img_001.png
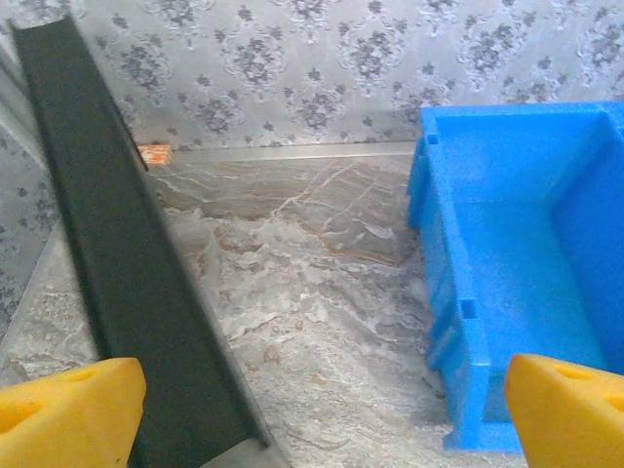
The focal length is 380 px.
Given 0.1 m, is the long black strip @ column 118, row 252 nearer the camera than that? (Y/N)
N
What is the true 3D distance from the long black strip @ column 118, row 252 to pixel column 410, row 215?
about 0.257 m
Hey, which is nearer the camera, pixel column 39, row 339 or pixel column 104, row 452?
pixel column 104, row 452
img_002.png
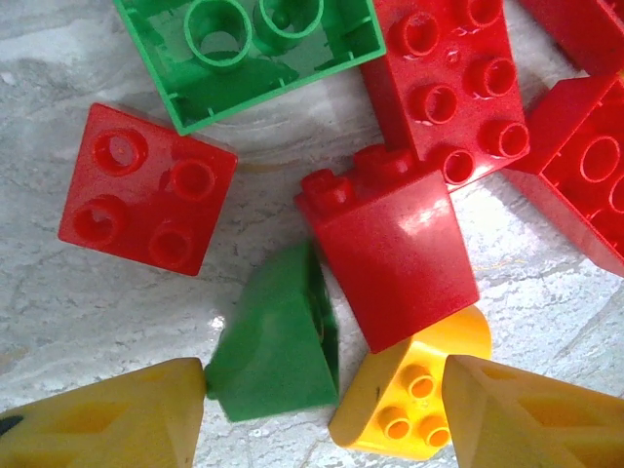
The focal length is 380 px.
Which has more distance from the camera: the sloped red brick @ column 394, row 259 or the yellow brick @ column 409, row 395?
the yellow brick
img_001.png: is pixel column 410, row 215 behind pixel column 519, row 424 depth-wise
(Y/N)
Y
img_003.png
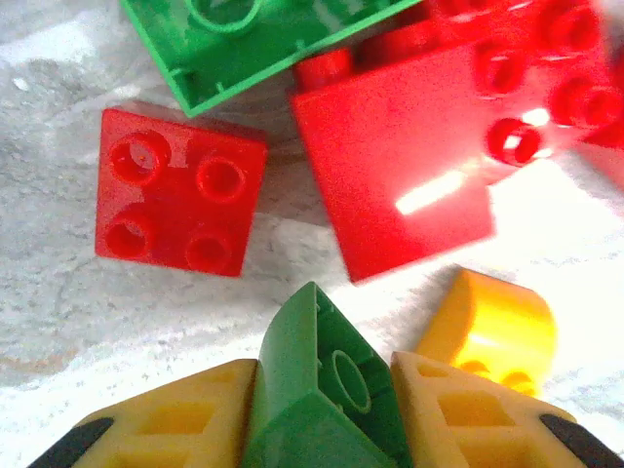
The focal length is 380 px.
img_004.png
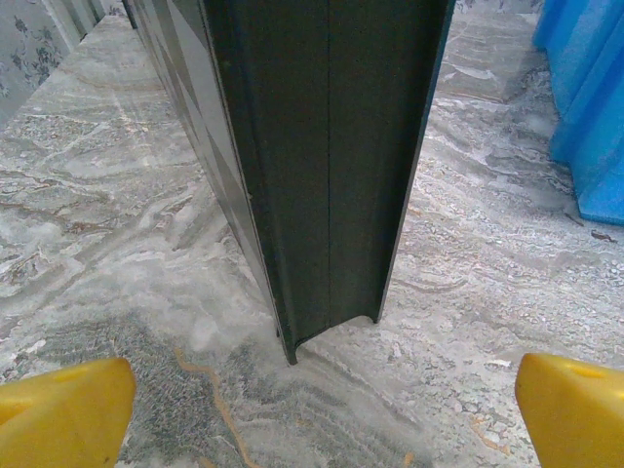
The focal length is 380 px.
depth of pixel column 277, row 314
about 0.125 m
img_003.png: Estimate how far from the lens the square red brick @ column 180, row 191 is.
about 0.077 m
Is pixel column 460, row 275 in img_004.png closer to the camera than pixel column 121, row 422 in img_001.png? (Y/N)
N
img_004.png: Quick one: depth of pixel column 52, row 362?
about 0.161 m
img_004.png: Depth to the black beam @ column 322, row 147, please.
about 0.083 m
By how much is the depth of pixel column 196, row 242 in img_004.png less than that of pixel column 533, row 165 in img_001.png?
0.148 m
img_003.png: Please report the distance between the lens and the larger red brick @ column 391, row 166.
about 0.069 m
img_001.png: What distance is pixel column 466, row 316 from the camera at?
about 0.215 m
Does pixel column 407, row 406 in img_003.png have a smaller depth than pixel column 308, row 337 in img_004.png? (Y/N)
Y
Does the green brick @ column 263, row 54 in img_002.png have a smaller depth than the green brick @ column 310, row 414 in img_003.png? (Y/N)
N
